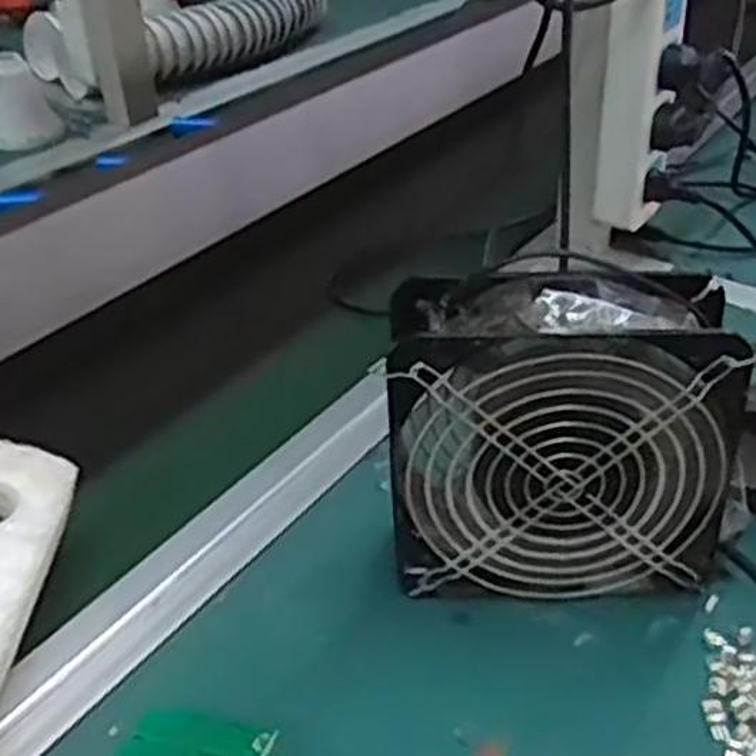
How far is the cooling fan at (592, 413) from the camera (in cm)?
43.5
